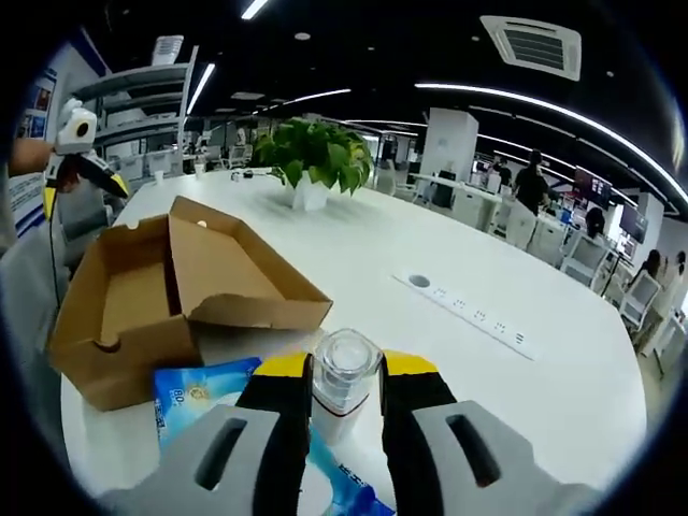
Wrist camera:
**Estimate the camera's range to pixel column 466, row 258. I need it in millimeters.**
515 millimeters

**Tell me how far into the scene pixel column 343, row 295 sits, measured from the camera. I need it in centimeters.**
33.5 centimeters

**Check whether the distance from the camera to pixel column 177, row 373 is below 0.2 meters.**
Yes

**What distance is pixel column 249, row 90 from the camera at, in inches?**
171.3 inches

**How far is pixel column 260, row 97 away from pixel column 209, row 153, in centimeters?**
212.4 centimeters

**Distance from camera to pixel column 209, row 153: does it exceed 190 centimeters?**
Yes

